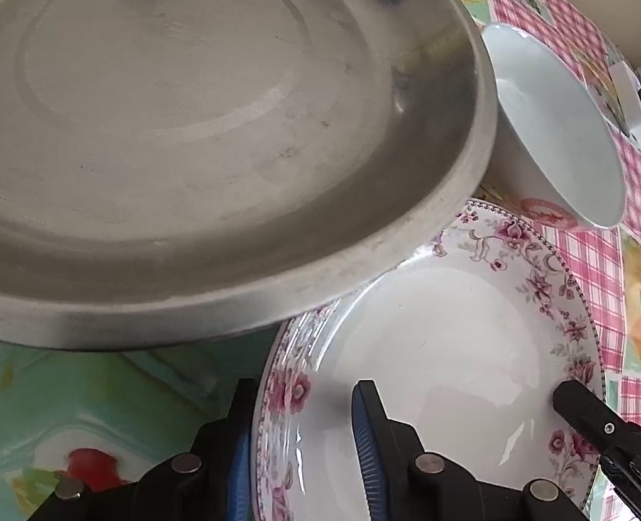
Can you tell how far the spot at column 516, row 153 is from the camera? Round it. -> 13 cm or so.
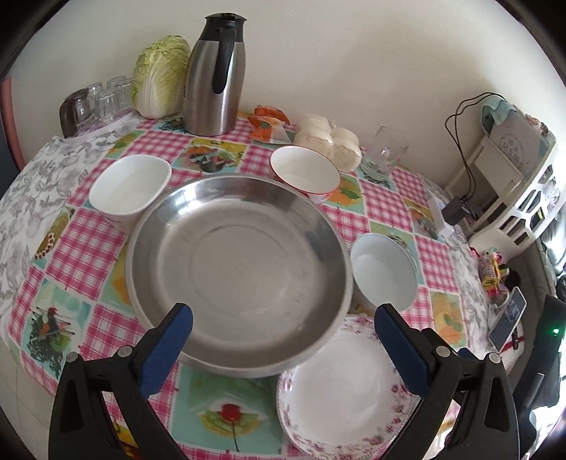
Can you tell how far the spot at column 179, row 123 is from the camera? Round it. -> 42 cm or so.
